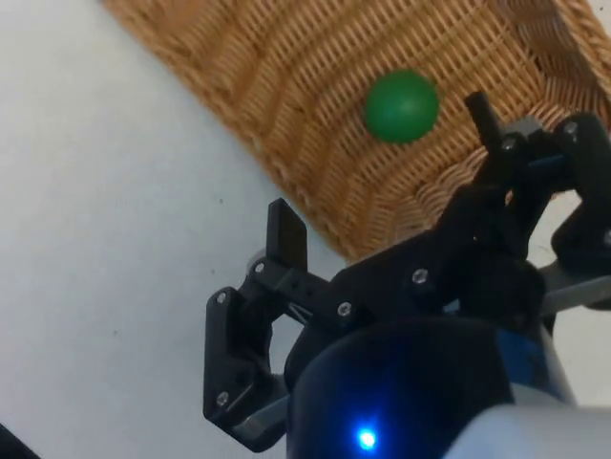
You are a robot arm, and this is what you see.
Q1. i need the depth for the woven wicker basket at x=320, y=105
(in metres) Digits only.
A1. 0.37

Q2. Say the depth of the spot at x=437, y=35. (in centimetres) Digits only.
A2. 35

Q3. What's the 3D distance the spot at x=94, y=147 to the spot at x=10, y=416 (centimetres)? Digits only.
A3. 33

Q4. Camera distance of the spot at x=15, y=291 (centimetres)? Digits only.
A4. 49

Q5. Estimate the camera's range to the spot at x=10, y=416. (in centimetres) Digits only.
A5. 58

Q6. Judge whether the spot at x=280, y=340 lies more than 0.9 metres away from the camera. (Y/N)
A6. N

